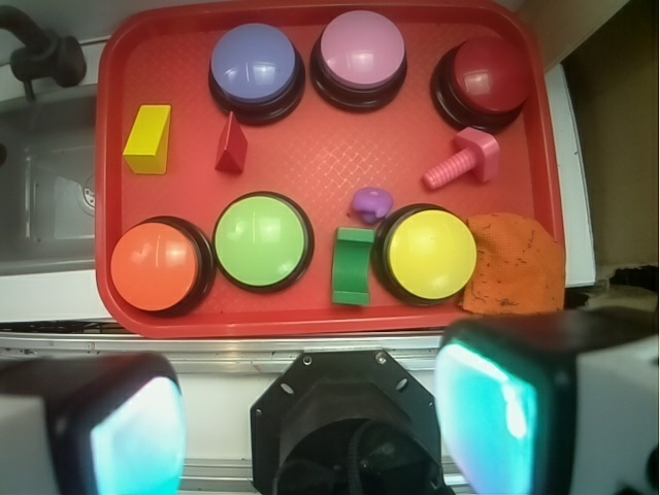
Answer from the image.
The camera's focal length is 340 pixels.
Please tell me the depth of the spot at pixel (335, 32) as seen from the camera. Report lengths in meters. Reply in plain English.
Answer:
It's about 0.282 m away.
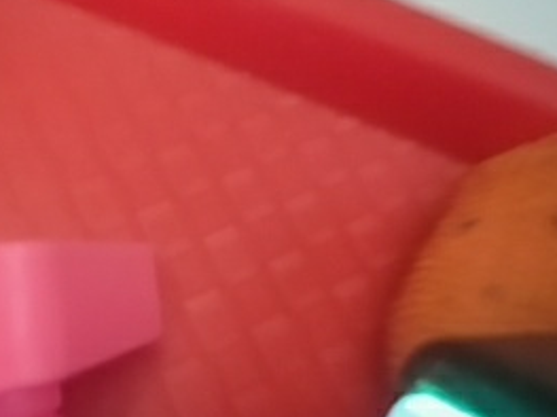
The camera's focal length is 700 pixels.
Please tell me the depth of the spot at pixel (335, 246) as seen from the camera. Report lengths in meters. Reply in plain English.
Answer:
It's about 0.125 m away.
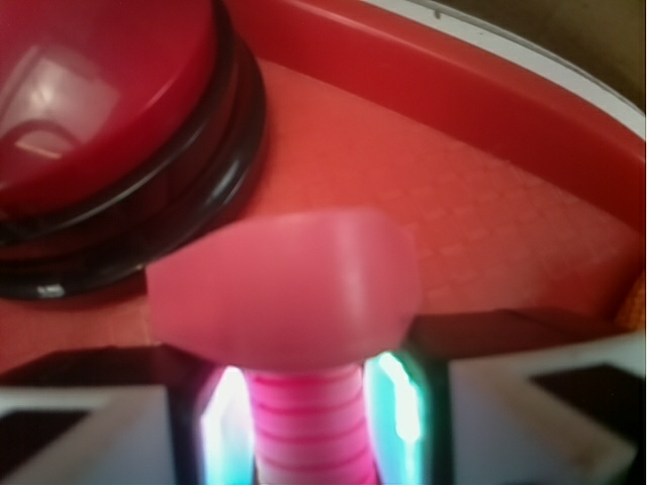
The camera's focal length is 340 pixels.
Please tell me the depth of the spot at pixel (628, 79) as seen from the camera. Report lengths in meters. Reply in plain English.
Answer:
It's about 0.116 m away.
